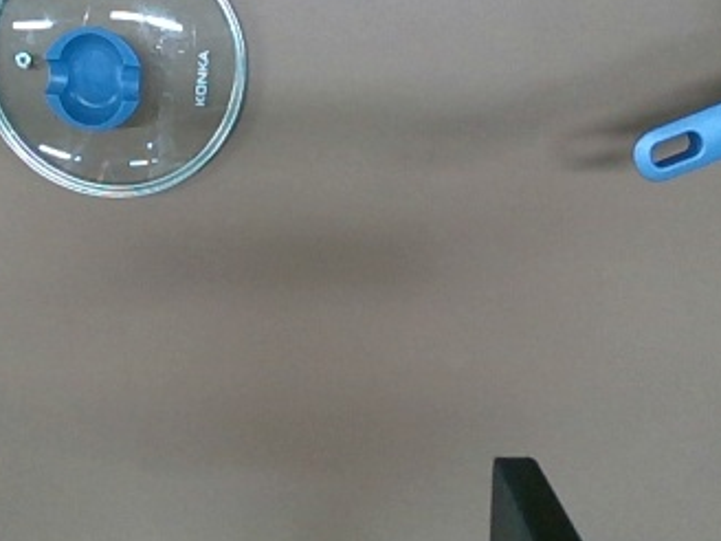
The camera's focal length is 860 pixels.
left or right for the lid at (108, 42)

left

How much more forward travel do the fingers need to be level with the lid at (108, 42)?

roughly 33.3 centimeters

